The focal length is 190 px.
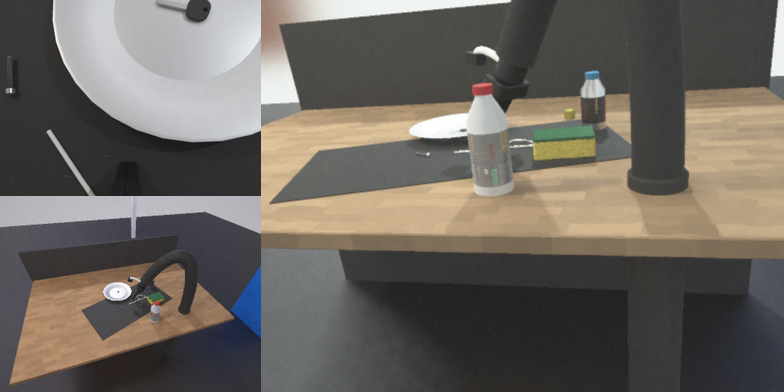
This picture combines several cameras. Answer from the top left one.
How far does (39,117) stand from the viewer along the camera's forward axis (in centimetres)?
17.0

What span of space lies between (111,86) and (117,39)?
4.7cm

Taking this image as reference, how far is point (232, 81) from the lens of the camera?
14.8cm

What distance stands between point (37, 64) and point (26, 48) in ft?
0.068

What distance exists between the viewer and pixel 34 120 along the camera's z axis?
170 mm

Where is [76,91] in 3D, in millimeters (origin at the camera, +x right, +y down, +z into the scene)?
(-49, -6, 170)

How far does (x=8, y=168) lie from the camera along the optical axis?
0.165 metres

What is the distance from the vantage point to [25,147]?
166 mm

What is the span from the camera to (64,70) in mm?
175

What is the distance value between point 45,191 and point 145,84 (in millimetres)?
122

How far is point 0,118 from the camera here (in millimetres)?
174

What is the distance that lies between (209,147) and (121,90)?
82mm

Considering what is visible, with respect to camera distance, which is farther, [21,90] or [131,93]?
[21,90]

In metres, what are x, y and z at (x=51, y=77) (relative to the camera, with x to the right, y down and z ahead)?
(-0.072, -0.018, 0.175)

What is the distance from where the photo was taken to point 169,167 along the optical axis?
0.150 meters

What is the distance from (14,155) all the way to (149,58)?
5.71 inches

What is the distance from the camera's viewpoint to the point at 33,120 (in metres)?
0.170

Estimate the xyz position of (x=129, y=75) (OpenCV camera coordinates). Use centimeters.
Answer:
(0.0, -1.9, 15.8)
